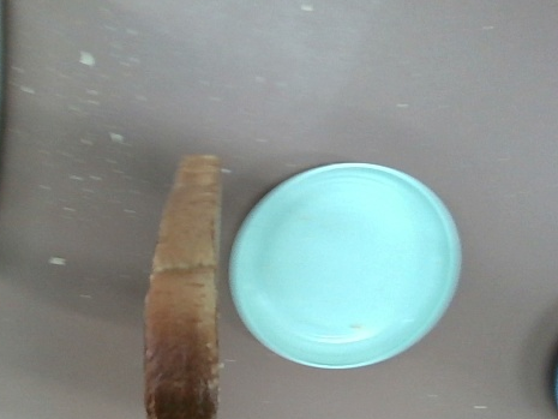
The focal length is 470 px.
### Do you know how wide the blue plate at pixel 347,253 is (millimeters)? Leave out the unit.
201

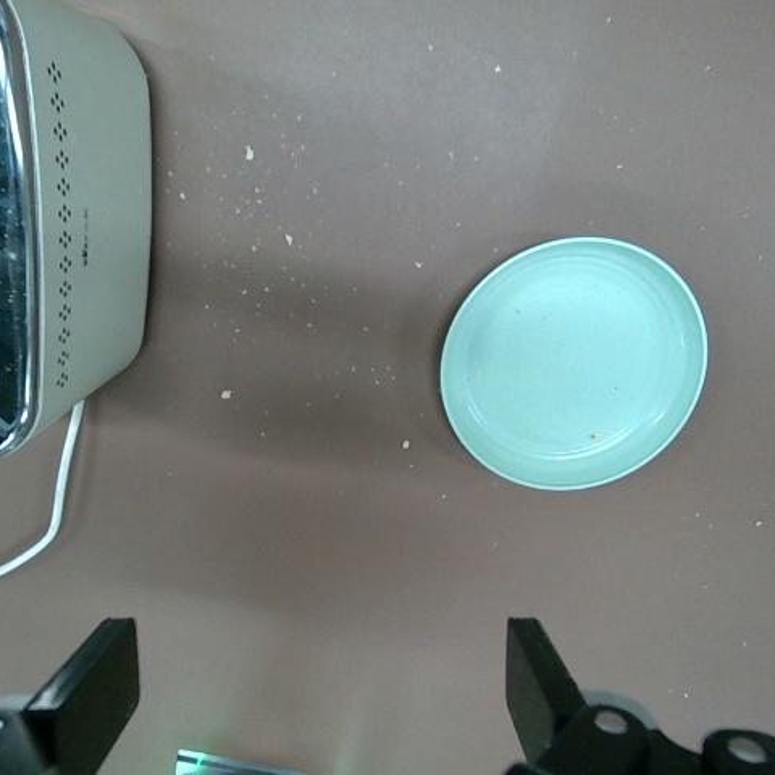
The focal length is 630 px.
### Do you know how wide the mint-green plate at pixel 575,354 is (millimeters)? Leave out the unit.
197

